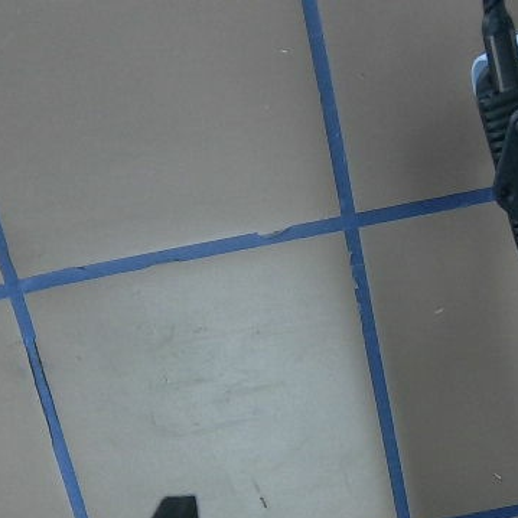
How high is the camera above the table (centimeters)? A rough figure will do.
47 centimetres
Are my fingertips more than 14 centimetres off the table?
yes
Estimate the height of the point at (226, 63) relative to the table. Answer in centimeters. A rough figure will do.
0 centimetres
